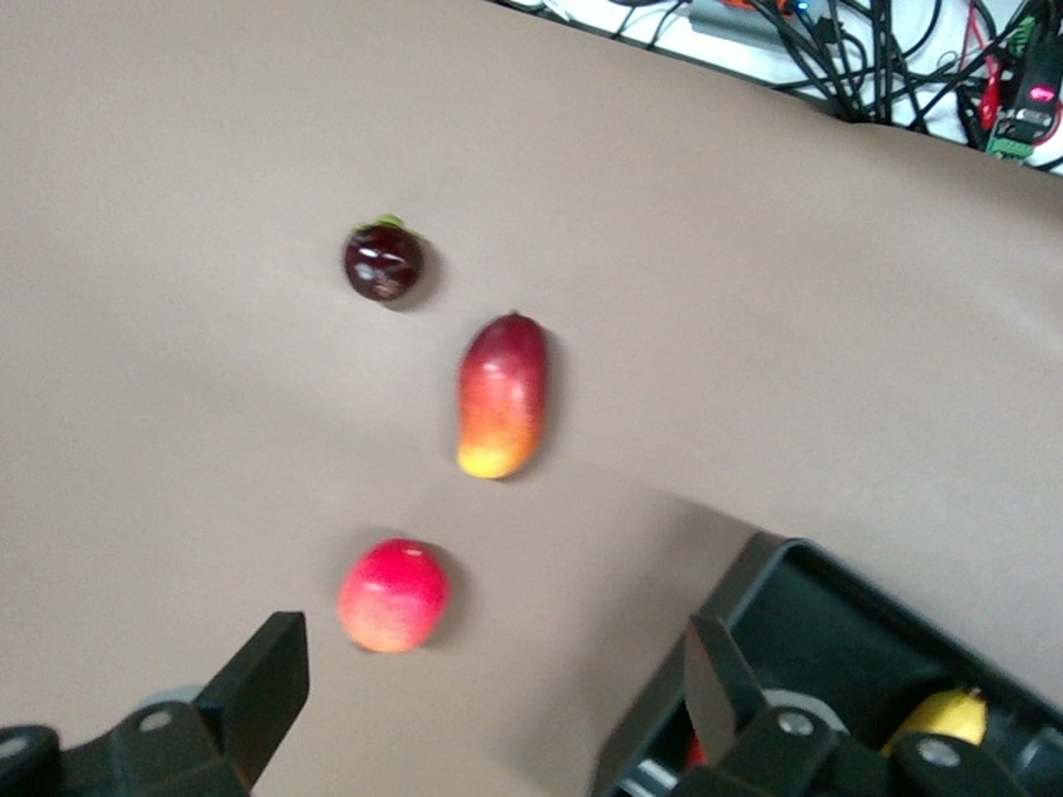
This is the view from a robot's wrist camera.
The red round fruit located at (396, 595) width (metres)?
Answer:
0.075m
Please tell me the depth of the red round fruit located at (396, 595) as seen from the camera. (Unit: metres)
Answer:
0.449m
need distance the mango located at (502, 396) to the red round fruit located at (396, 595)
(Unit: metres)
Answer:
0.158m
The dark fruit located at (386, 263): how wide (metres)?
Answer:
0.059m
